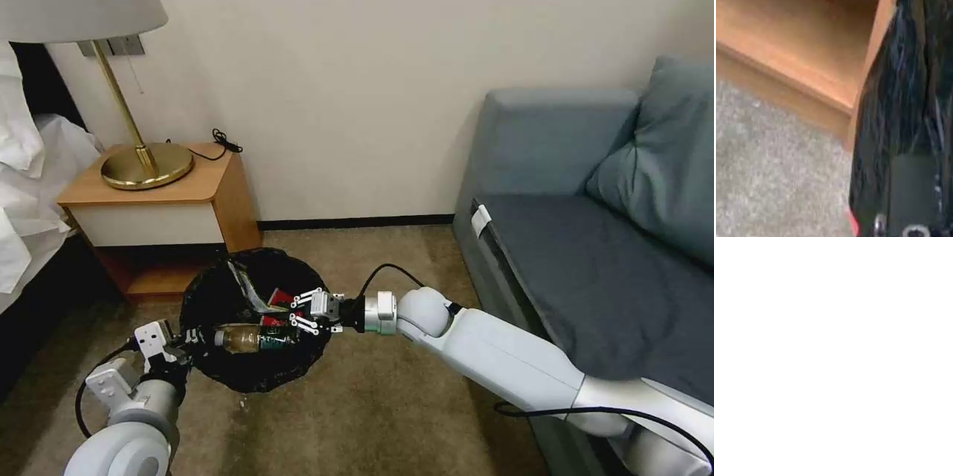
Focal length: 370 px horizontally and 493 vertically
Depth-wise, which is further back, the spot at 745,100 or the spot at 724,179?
the spot at 745,100
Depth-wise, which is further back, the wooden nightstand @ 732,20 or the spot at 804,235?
the wooden nightstand @ 732,20
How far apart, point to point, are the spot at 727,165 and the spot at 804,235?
about 13.5 centimeters
